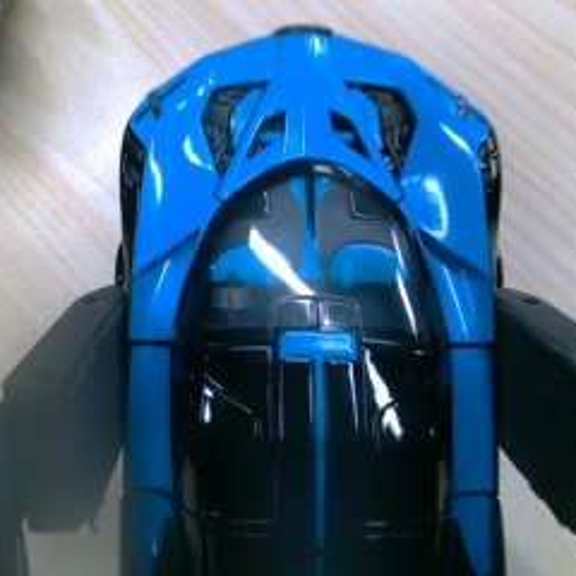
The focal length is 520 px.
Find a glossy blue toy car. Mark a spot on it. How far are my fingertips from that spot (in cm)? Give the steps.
Where the fingertips would meet: pixel (297, 318), depth ≈ 11.2 cm
Glossy blue toy car: pixel (308, 272), depth ≈ 7.9 cm
Ahead = object depth − fingertip depth = 7.9 − 11.2 = -3.3 cm
Right of the fingertips ≈ -0.1 cm
Down from the fingertips ≈ -0.9 cm
Distance = √(ahead² + right² + down²) = √((-3.3)² + (-0.1)² + (-0.9)²) = 3.4 cm
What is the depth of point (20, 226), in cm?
13.2
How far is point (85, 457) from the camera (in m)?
0.070
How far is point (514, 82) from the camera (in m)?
0.143
